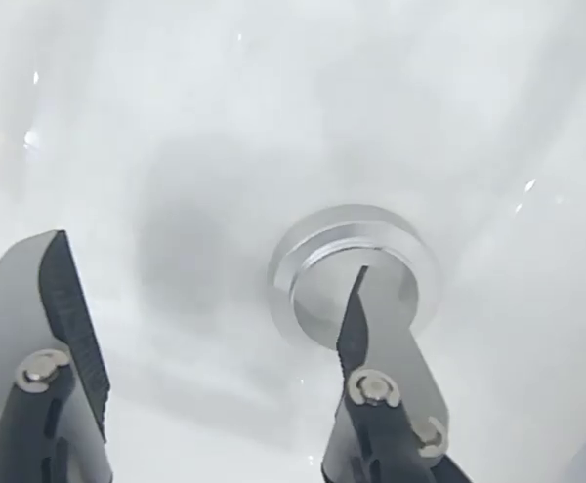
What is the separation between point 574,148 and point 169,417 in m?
0.15

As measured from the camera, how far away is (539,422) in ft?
0.63

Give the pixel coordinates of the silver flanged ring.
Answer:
(312, 266)

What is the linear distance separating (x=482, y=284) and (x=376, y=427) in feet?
0.28

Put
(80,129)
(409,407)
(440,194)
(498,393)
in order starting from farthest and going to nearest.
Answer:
(498,393) > (440,194) > (80,129) > (409,407)

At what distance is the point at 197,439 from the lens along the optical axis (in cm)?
18.0

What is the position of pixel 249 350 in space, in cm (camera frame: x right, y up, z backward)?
(-1.5, -3.8, -16.4)

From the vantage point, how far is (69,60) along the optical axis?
0.12 meters

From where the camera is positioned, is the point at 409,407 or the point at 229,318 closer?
the point at 409,407

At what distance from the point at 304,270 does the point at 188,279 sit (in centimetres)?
3.7

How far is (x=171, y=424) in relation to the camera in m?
0.17

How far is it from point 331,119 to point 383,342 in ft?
0.20

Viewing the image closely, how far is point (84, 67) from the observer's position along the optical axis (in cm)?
11.7

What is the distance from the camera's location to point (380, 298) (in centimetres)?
12.5

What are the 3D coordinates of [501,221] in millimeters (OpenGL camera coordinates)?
(59, 5, -151)

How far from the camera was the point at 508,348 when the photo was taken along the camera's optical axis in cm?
17.3

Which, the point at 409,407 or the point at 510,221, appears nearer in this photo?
the point at 409,407

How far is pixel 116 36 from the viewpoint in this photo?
11.5 centimetres
